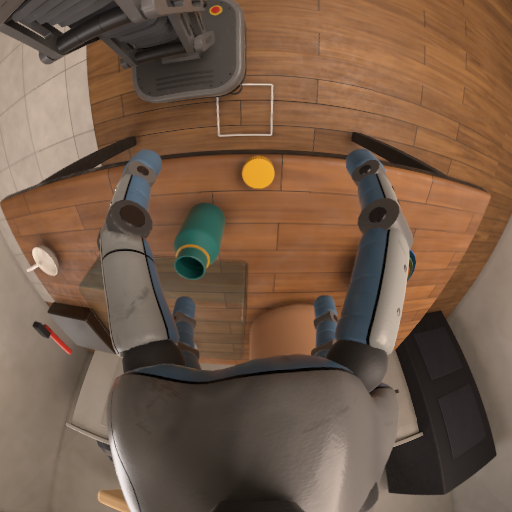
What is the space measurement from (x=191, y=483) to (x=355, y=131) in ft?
4.201

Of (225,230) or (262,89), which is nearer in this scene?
(225,230)

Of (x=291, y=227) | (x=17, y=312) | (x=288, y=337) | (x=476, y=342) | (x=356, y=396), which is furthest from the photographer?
(x=476, y=342)

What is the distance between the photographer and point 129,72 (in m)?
0.731

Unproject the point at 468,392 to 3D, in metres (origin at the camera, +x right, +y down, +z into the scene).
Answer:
(2.071, 1.330, 1.162)

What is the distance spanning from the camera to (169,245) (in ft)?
1.360

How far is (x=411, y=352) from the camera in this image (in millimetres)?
1669

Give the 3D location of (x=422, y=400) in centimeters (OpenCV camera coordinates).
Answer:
(147.6, 128.1, 129.3)

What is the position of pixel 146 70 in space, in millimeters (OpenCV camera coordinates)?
(-428, -725, 585)

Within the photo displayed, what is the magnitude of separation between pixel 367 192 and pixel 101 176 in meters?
0.419

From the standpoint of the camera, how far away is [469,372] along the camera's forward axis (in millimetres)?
1330

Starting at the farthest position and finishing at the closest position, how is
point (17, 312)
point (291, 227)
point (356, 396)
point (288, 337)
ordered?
point (17, 312), point (288, 337), point (291, 227), point (356, 396)

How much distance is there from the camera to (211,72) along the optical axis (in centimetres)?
62.0

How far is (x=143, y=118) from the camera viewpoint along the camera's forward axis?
90.6 centimetres

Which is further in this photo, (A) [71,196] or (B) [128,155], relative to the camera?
(B) [128,155]

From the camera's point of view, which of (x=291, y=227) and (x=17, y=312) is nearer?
(x=291, y=227)

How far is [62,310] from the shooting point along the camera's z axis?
0.533 m

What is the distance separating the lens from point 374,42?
24.84 inches

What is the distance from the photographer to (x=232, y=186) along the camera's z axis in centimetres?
34.3

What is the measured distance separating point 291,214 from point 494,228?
246.1 cm

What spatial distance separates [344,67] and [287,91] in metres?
0.327

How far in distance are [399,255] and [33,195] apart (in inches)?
24.67

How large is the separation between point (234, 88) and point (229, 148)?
13.67 inches
